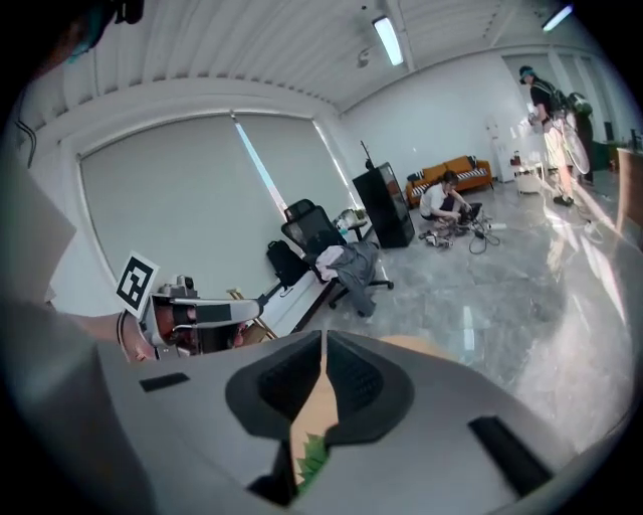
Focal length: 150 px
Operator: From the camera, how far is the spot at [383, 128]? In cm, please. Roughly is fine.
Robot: 280 centimetres
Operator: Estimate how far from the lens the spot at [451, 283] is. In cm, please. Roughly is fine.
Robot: 105 centimetres
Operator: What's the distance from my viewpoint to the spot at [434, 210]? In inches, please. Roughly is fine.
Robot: 66 inches
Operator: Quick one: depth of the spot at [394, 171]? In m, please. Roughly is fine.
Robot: 3.29 metres
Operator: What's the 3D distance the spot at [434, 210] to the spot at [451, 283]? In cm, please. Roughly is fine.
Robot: 110 centimetres
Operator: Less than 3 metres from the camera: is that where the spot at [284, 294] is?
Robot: Yes
